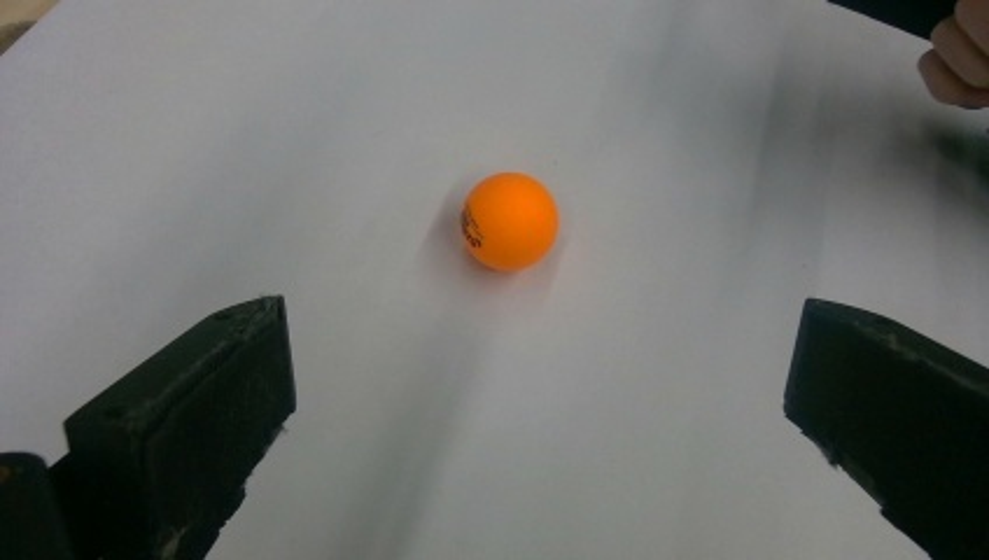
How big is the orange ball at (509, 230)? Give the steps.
Real size ≈ 3.8 cm
Edges: (509, 173), (509, 269)
Size in the image = 269 - 173 = 96 px
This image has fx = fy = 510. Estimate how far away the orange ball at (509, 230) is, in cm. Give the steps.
Depth = focal length * real size / size in the image = 510 * 3.8 / 96 = 20.2 cm
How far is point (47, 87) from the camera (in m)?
0.229
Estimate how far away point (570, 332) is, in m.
0.223
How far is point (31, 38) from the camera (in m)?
0.238
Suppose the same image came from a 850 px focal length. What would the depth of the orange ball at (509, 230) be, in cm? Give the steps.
Depth = focal length * real size / size in the image = 850 * 3.8 / 96 = 33.6 cm
